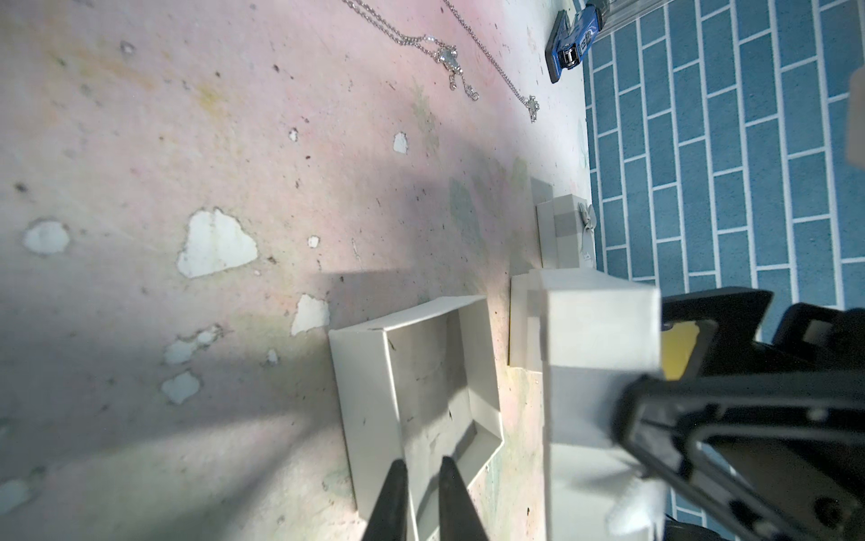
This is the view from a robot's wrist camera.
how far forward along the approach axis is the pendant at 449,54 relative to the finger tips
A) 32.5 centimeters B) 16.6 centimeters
B)
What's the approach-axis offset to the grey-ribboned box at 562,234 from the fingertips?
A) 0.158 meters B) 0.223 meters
B)
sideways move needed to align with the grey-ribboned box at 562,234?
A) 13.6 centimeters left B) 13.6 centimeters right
B)
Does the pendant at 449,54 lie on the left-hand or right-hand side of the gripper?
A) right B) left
A)
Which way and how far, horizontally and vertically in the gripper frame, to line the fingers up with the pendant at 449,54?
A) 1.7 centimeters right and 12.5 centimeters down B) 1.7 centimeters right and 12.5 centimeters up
B)
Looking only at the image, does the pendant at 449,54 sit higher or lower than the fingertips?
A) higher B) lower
A)
